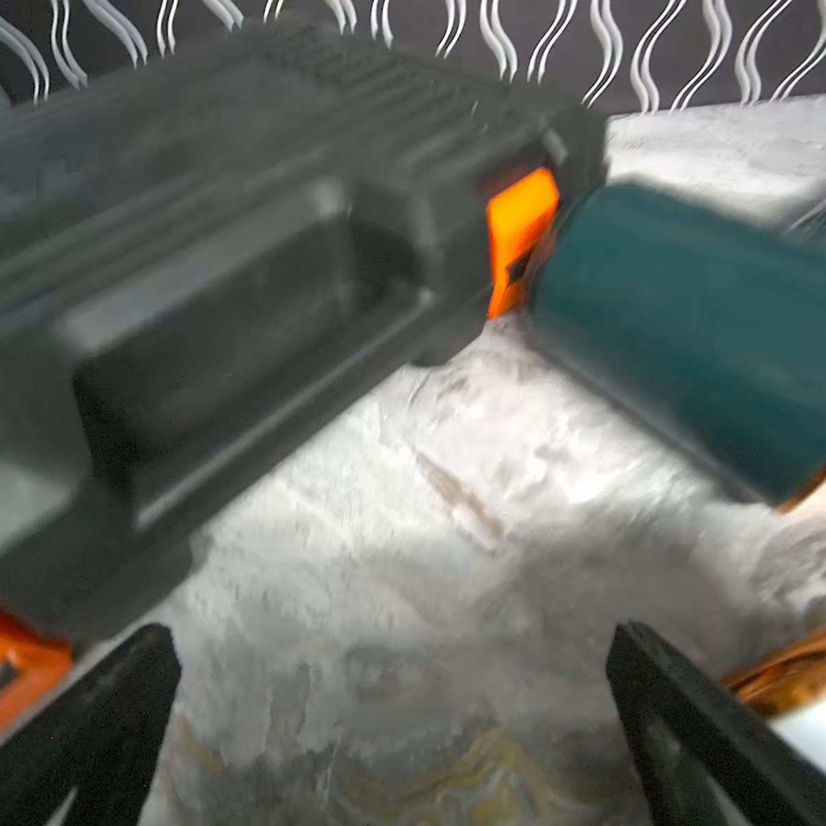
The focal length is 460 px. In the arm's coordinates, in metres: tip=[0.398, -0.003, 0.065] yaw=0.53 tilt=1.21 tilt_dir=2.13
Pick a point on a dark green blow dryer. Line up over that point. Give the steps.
Dark green blow dryer: at (732, 336)
Where the gripper would land: (410, 708)
Gap right in the picture ≈ 0.099 m
Gap up in the picture ≈ 0.074 m
Picture right, in the arm's axes = (cos(yaw), sin(yaw)) = (cos(0.53), sin(0.53)) = (0.863, 0.506)
Picture up, in the arm's axes = (-sin(yaw), cos(yaw)) = (-0.506, 0.863)
Move = gap right × picture right + gap up × picture up = 0.099 × (0.863, 0.506) + 0.074 × (-0.506, 0.863) = (0.048, 0.114) m
Target = tip + move = (0.398, -0.003) + (0.048, 0.114) = (0.446, 0.111) m
Distance to move = √(0.048² + 0.114²) = 0.124 m
Lined up before moving (within 0.02 m)? 0.124 ≥ 0.02, so no
